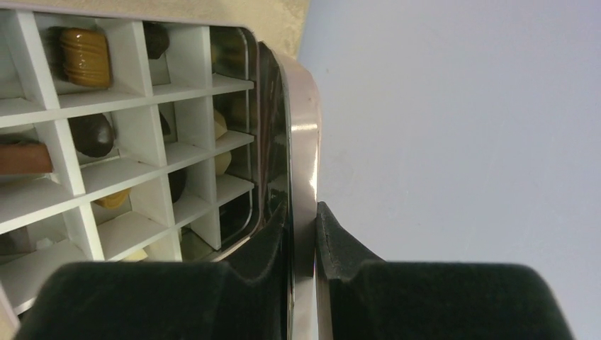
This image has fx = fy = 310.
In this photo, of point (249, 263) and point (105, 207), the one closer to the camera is point (249, 263).
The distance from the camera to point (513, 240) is 12.1 inches.
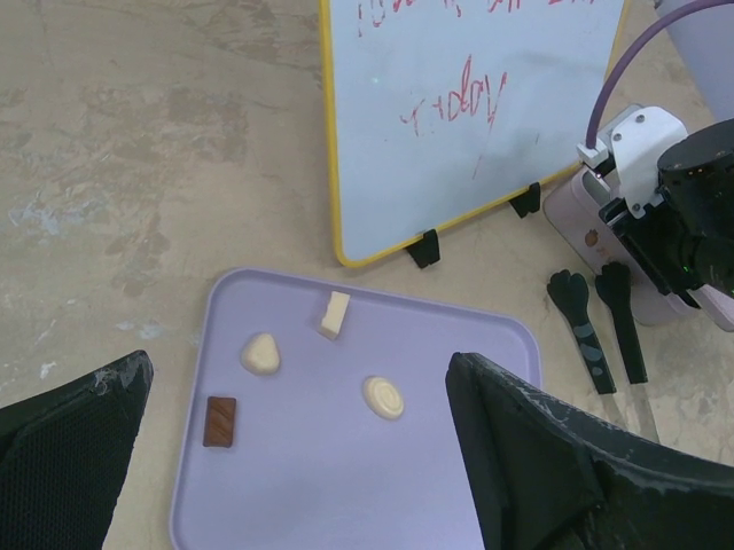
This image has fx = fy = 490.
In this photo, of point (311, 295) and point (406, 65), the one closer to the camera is point (406, 65).
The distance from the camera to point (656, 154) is 15.0 inches.
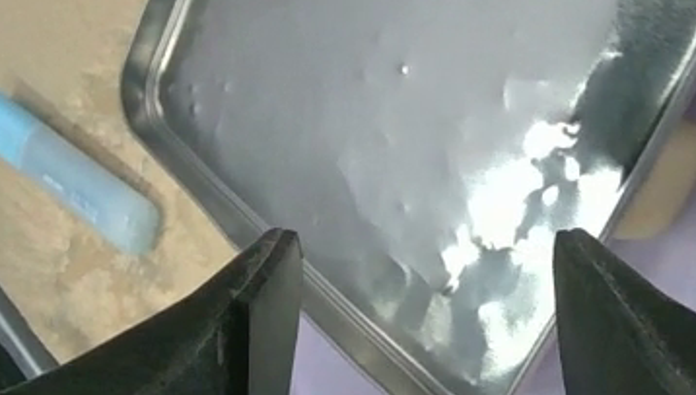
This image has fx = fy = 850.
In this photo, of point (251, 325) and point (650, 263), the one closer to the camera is point (251, 325).
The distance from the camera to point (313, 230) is 10.2 inches.
